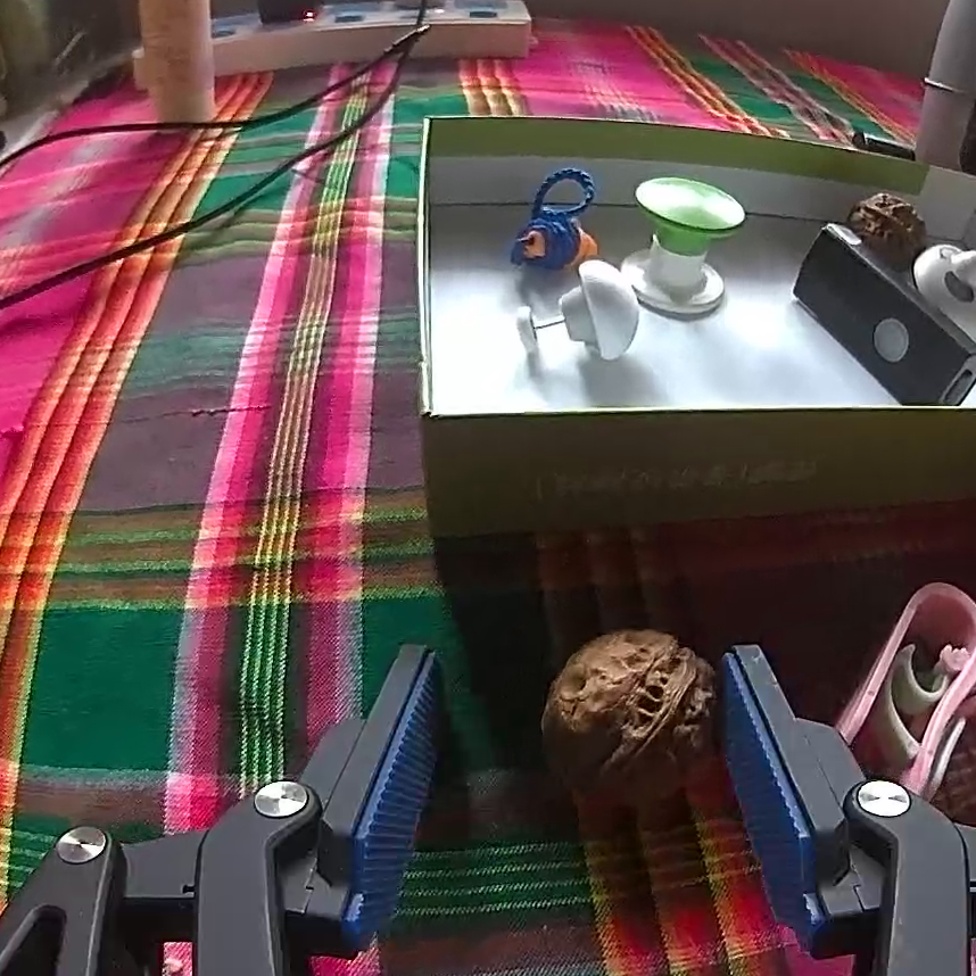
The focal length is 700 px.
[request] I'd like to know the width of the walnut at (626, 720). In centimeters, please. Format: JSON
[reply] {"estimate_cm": 3}
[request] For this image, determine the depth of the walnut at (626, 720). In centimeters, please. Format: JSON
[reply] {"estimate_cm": 11}
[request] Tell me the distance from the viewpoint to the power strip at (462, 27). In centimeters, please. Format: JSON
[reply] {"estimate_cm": 35}
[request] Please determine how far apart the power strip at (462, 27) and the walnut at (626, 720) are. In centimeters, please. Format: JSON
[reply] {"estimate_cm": 40}
